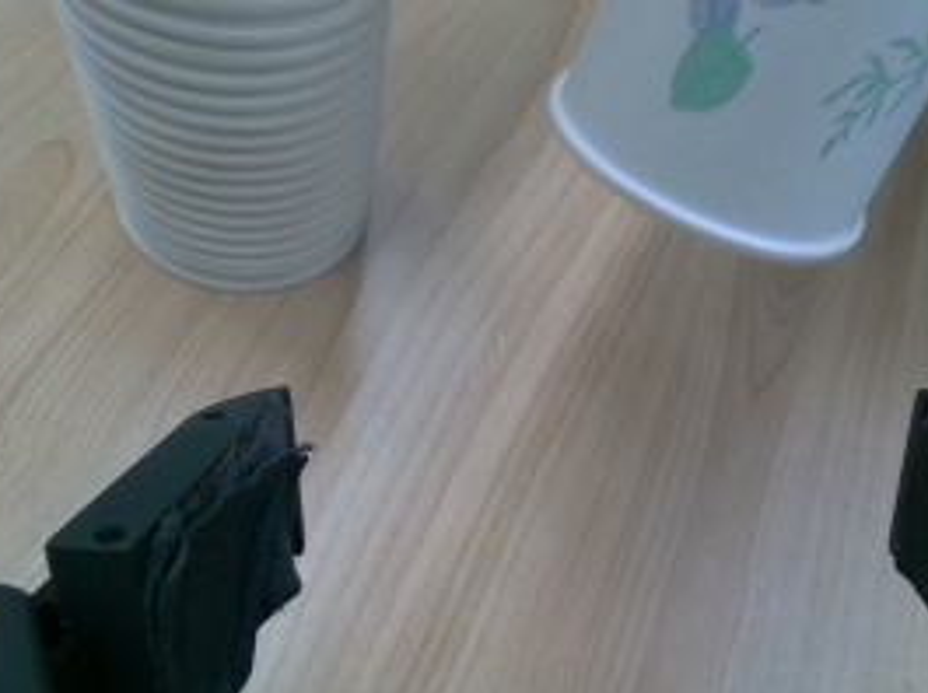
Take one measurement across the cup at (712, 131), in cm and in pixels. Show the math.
True size ≈ 6.3 cm
Endpoints: (558, 131), (908, 131)
Apparent size = 908 - 558 = 350 px
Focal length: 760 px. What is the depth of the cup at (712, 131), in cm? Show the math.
Distance = focal length × true size / apparent size = 760 × 6.3 / 350 = 13.7 cm
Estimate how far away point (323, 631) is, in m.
0.178
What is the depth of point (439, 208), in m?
0.246
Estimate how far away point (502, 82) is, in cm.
28.0
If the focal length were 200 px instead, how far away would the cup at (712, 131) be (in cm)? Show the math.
Distance = focal length × true size / apparent size = 200 × 6.3 / 350 = 3.6 cm
